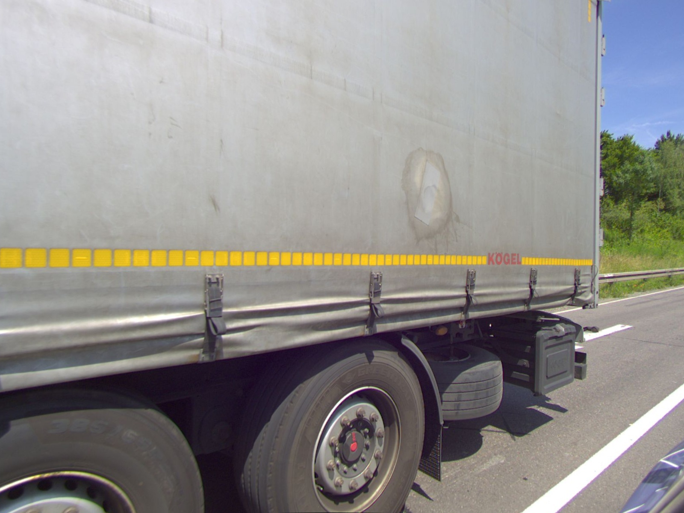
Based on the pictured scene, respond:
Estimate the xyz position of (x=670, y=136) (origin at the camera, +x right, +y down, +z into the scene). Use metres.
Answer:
(51.13, -18.01, 66.96)

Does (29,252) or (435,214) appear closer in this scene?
(29,252)

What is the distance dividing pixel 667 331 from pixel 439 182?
858cm

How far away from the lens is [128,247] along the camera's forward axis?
1294 mm

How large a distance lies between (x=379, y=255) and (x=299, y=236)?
70 centimetres

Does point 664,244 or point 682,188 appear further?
point 682,188

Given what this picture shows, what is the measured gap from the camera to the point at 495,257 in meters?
2.68

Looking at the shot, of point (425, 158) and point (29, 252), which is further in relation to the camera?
point (425, 158)

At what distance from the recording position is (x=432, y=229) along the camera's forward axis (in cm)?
206

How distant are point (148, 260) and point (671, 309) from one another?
13943 millimetres

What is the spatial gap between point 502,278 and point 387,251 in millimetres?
1049

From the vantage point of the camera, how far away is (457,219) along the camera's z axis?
7.43ft

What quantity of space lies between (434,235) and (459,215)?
19 centimetres

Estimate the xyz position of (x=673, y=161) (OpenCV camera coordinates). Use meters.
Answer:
(41.75, -11.54, 54.17)

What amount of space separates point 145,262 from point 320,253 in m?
0.80

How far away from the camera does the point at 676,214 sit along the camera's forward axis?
6268 cm

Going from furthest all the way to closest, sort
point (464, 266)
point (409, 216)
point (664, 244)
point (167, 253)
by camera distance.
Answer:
point (664, 244)
point (464, 266)
point (409, 216)
point (167, 253)

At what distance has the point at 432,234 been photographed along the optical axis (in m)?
2.09

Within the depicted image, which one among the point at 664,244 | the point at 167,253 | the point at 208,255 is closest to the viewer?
the point at 167,253

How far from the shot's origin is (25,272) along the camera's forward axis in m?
1.26

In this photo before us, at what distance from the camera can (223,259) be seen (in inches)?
58.6

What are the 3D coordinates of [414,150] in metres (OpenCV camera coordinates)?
(0.31, -0.44, 1.83)

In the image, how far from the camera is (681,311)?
36.9ft
